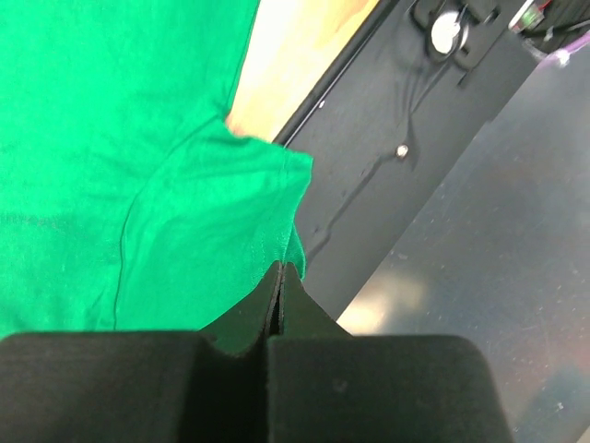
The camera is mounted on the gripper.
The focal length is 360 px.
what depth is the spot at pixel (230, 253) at roughly 10.5 inches
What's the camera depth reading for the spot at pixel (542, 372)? roughly 14.5 inches
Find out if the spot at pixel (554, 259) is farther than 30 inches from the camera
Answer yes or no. no
